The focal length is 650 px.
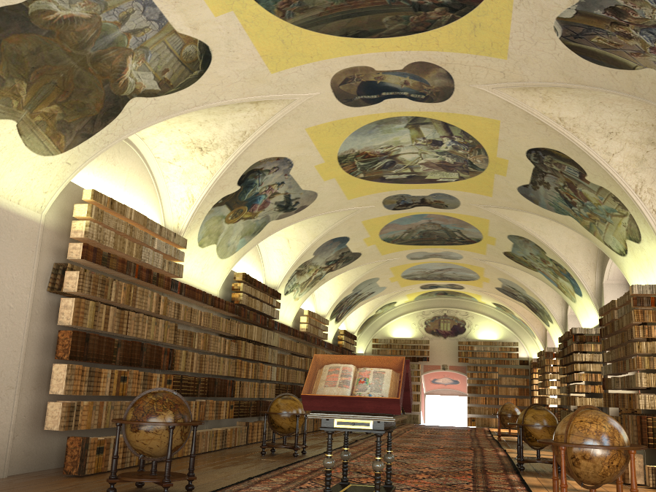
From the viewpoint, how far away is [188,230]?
15.5 m

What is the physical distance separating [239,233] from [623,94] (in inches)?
415

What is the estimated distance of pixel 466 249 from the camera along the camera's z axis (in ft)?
85.1

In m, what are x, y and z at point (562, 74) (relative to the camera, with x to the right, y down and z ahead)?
(3.94, -2.89, 10.82)

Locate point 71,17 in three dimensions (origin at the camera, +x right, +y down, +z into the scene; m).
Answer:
(-3.52, -3.14, 8.98)

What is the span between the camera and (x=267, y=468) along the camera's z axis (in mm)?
12579

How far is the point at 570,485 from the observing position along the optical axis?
1163cm

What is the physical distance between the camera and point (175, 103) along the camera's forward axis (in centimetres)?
1176

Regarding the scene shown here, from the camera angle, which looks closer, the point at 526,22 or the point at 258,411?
the point at 526,22

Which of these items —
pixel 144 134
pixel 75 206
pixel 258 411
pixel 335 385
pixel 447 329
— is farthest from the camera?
pixel 447 329

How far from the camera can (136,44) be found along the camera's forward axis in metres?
10.0

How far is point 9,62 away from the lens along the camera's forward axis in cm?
892

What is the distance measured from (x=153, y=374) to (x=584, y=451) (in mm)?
8824

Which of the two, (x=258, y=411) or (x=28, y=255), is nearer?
(x=28, y=255)

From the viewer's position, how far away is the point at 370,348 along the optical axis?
39.3 meters

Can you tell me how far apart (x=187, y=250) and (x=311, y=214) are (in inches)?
192

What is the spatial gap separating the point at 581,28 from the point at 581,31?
0.05 metres

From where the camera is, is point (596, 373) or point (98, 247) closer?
point (98, 247)

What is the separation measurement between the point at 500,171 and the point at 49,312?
10.9 metres

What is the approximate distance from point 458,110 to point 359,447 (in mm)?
9944

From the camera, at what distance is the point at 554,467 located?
8.38 m

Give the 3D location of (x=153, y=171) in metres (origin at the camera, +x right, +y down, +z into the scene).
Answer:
(-3.96, -1.70, 14.82)

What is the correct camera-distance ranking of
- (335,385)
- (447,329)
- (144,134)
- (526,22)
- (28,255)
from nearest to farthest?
(335,385) < (526,22) < (28,255) < (144,134) < (447,329)
